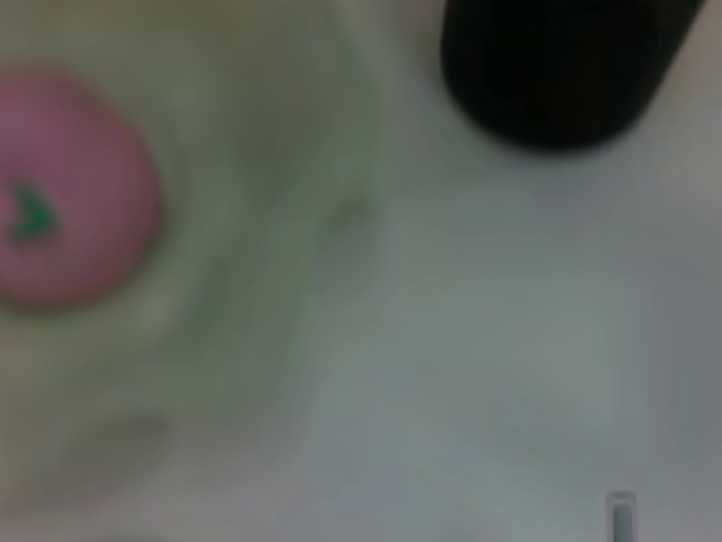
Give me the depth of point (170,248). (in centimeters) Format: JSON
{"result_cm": 27.8}
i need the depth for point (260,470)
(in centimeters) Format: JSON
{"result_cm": 26.8}
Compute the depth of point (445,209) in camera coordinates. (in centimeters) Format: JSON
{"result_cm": 30.2}
